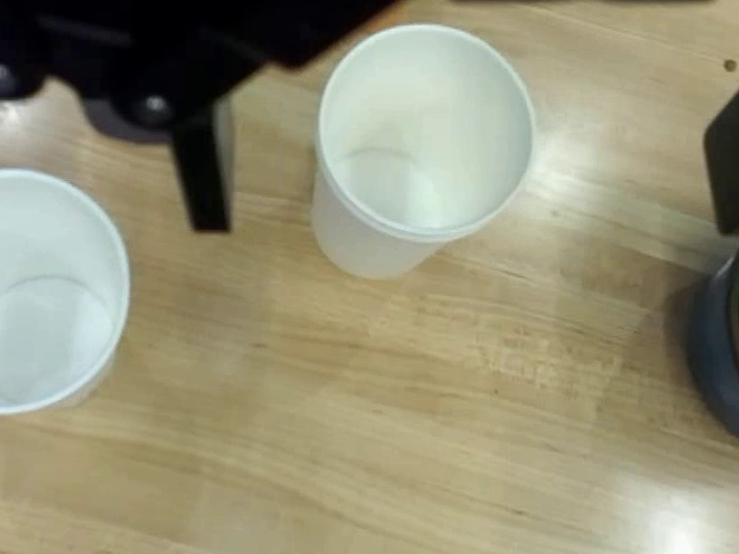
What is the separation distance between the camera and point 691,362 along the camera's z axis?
1.356 feet

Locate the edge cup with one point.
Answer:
(2, 297)

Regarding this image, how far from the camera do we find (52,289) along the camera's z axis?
362 millimetres

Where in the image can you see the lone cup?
[418, 147]

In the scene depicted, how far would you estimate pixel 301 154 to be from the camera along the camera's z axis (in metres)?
0.410

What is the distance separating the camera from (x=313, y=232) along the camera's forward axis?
40.0 centimetres
